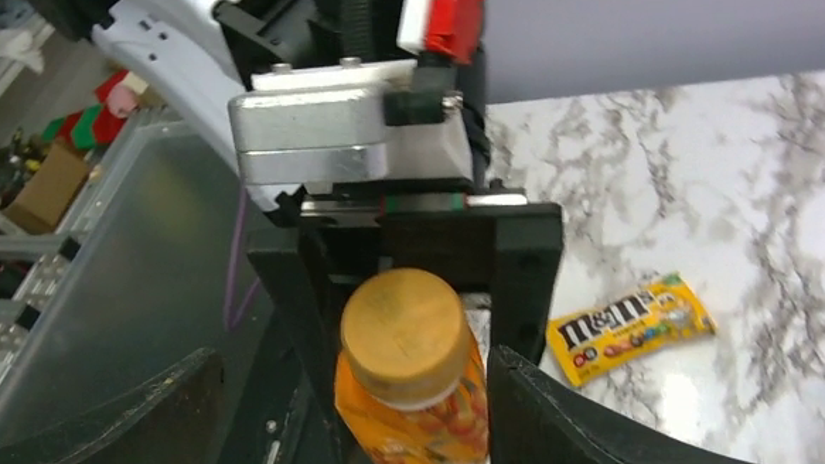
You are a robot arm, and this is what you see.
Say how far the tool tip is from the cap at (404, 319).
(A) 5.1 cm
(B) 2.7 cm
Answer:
B
